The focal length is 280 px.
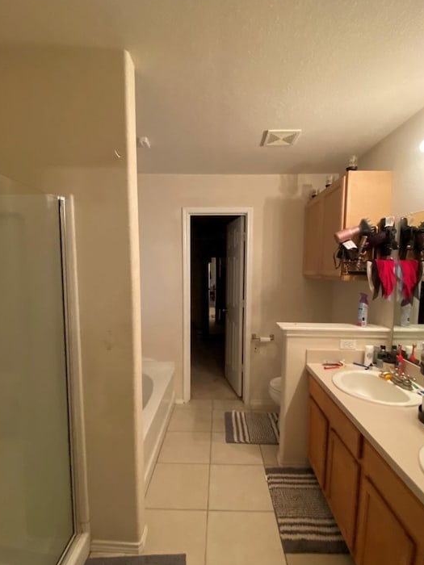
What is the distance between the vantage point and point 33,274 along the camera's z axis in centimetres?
123

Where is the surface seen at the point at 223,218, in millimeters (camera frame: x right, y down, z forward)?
(184, -1020, 4497)

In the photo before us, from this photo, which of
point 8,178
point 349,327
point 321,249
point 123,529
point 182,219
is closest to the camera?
point 8,178

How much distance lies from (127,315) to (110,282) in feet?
0.58

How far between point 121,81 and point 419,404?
205 cm

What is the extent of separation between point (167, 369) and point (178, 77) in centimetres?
236

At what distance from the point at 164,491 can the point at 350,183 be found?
2.43 metres

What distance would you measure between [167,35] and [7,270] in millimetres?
1165

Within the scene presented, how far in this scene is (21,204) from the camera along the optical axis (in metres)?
1.19

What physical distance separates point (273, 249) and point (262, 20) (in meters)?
1.86

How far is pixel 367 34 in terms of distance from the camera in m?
1.16

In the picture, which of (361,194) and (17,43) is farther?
(361,194)

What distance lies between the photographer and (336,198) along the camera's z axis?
2.09 metres

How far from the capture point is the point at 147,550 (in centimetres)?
137

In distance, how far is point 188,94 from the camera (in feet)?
5.15

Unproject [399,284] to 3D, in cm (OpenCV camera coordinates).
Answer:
(119, 2, 173)

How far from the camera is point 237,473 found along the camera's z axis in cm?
190

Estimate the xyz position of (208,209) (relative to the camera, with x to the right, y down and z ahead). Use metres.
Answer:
(-0.03, -0.71, 2.77)

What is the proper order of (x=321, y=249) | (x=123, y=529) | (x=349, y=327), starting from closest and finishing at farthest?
(x=123, y=529) < (x=349, y=327) < (x=321, y=249)

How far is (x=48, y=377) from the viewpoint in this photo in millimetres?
1261

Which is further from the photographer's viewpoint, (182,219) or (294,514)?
(182,219)

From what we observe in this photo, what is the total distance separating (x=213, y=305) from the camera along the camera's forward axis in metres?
6.15
